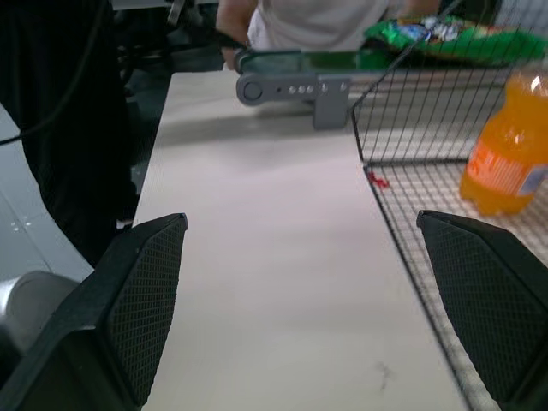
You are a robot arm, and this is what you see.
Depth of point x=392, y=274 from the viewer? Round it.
10 inches
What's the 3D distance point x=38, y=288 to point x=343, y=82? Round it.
16 inches
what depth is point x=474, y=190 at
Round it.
12 inches
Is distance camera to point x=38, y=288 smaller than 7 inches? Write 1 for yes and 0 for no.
0
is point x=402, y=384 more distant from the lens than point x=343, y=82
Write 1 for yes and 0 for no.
0
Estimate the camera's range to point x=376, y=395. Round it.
8 inches
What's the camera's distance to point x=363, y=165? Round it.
15 inches
